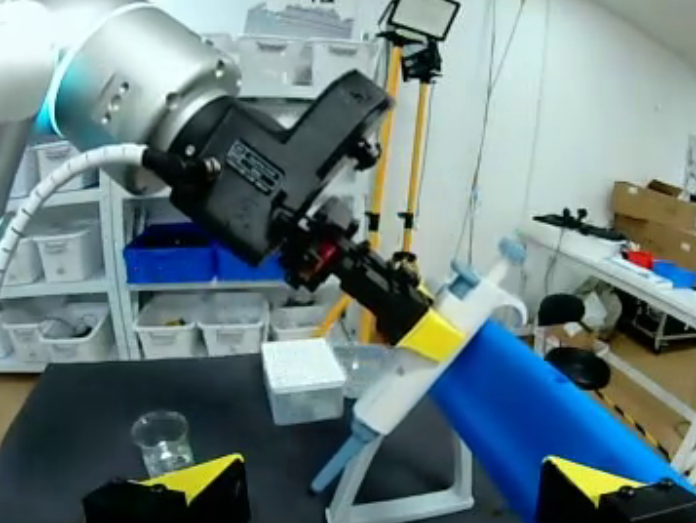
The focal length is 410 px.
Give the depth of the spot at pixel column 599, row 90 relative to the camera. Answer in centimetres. 253.4 cm
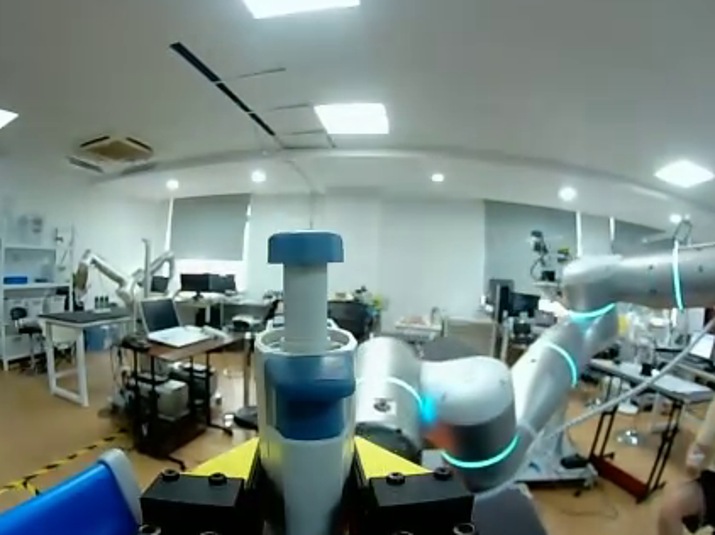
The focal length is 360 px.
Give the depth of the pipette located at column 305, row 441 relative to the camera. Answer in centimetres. 8.6 cm
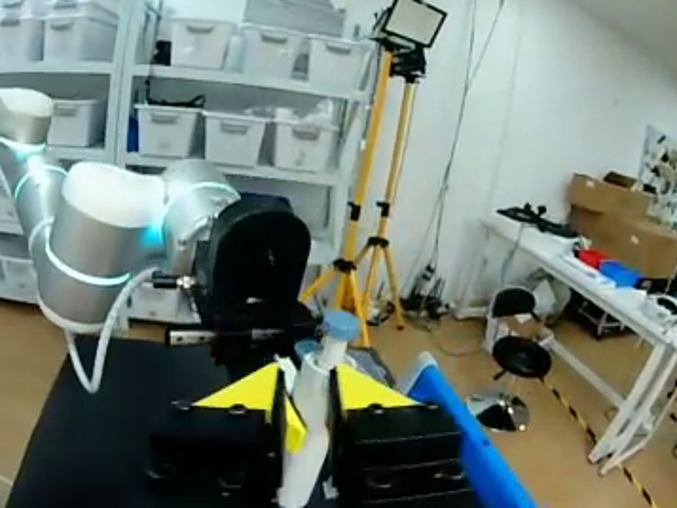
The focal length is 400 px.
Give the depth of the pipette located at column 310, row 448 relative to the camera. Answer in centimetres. 20.5 cm
